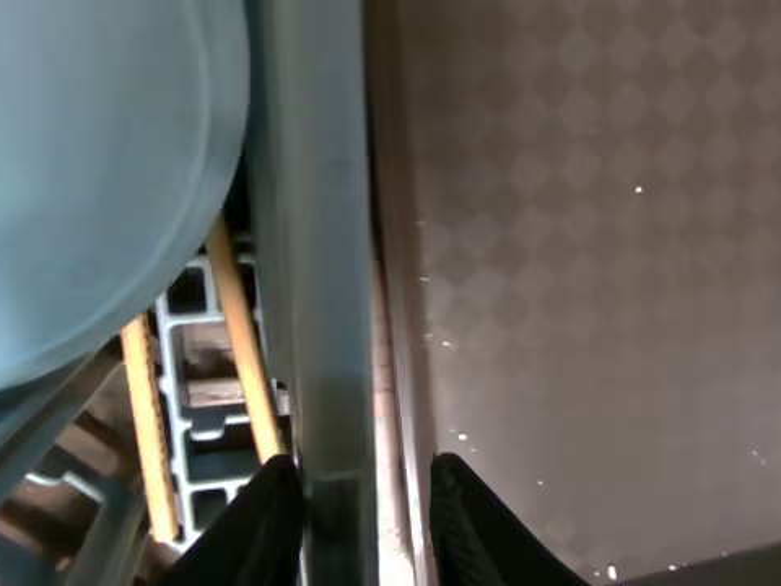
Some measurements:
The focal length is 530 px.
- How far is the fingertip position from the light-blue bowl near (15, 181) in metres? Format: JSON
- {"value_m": 0.070}
